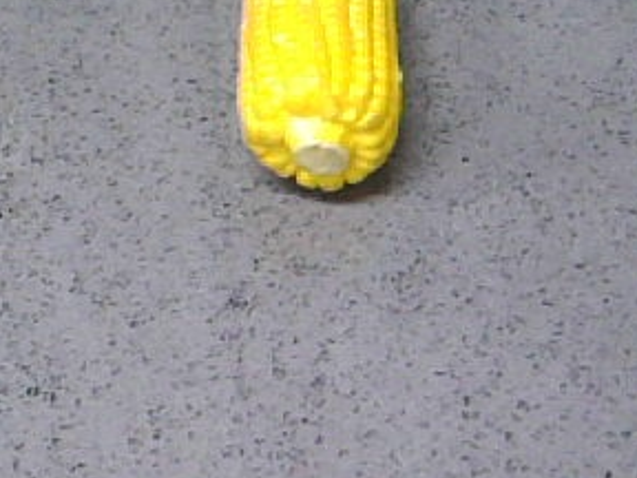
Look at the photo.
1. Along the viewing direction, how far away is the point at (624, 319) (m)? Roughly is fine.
Close to 0.33 metres.
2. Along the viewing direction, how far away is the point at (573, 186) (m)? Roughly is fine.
Close to 0.36 metres.
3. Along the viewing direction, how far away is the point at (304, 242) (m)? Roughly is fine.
Close to 0.34 metres.
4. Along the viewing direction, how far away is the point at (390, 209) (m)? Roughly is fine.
Close to 0.35 metres.
